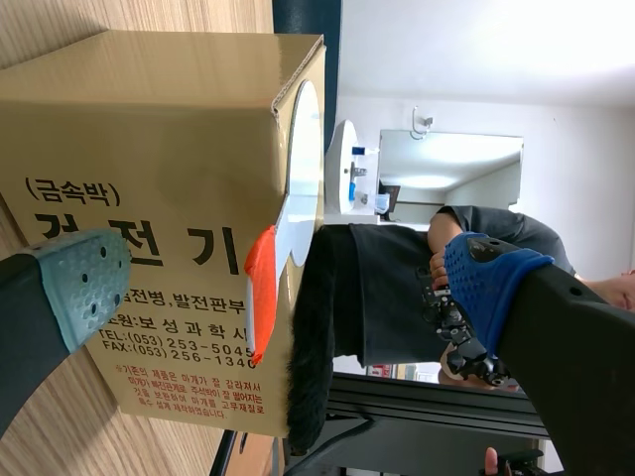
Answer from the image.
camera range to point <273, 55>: 0.145 m
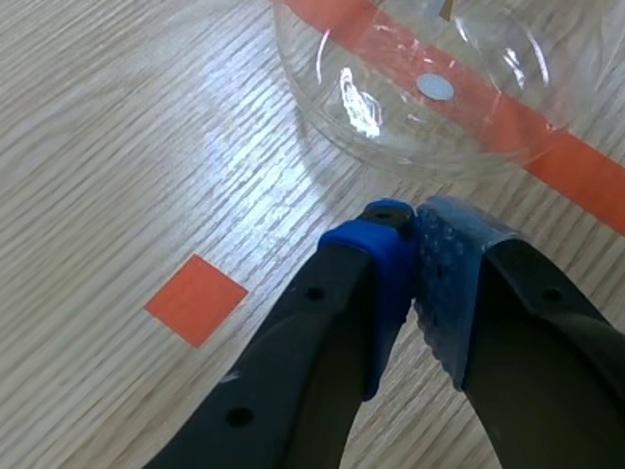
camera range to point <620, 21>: 0.204 m
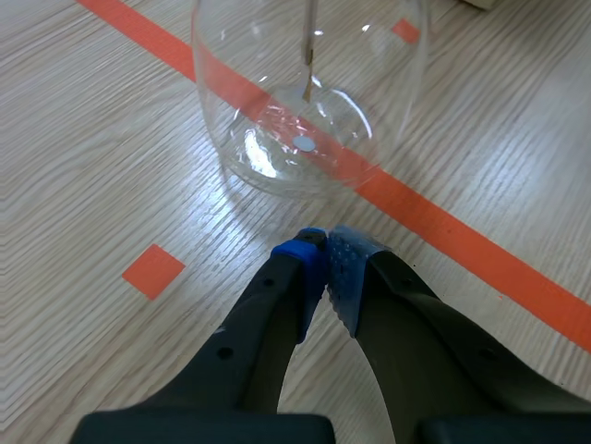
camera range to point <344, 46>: 0.226 m
